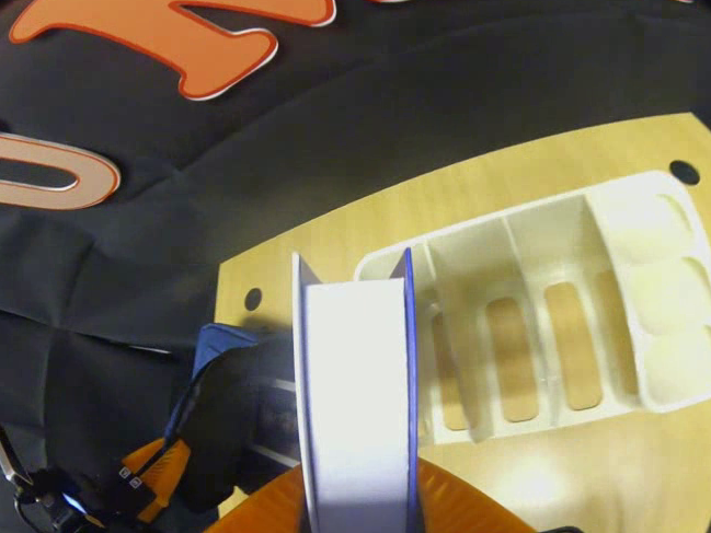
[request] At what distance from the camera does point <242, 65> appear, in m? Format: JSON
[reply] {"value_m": 0.289}
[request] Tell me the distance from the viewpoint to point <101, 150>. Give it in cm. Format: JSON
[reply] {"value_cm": 34.9}
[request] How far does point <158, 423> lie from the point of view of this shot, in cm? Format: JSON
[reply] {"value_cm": 91.4}
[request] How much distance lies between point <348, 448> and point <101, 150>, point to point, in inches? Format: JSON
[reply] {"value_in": 18.9}
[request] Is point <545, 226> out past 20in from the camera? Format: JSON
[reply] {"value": false}
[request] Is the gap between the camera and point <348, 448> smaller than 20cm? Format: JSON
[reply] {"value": true}
